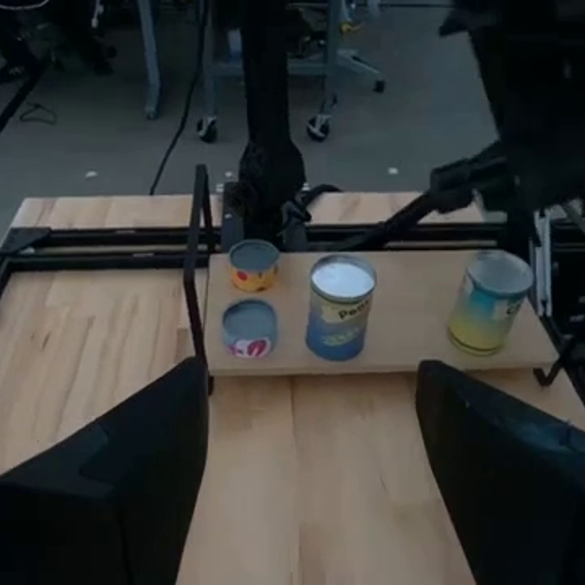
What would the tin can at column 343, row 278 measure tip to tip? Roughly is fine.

My estimate is 12 cm.

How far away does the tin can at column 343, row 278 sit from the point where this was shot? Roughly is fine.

That's 54 cm.

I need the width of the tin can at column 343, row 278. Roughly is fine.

6 cm

